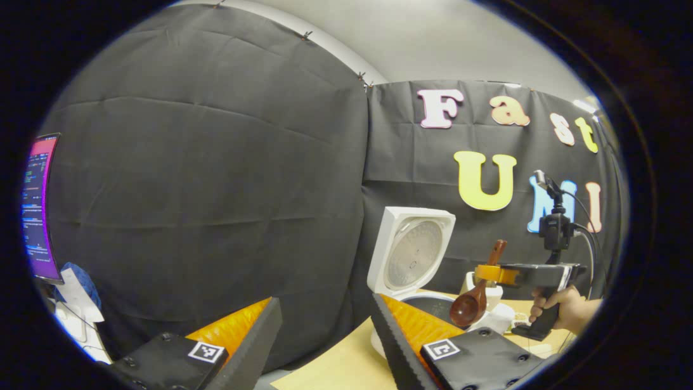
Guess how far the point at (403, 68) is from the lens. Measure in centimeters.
about 248.4 cm
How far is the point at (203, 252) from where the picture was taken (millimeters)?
about 475 mm
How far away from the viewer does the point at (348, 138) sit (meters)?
about 1.127 m
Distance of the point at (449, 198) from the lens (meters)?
about 0.969 m
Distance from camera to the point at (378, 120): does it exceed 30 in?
yes
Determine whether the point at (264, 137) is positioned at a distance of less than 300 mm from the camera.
no
